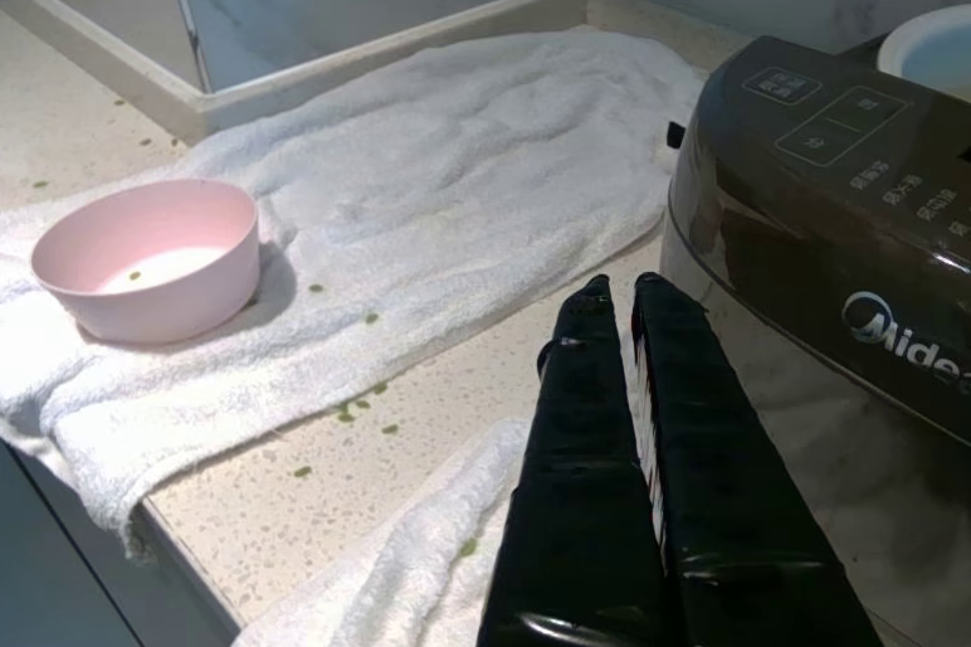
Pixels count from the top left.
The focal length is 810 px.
**Question:** From where this photo was taken, how far away is the bowl seen at (146, 258)?
**Answer:** 0.494 m.

**Question:** Judging by the image, how wide do you think the bowl seen at (146, 258) is?
**Answer:** 0.119 m.

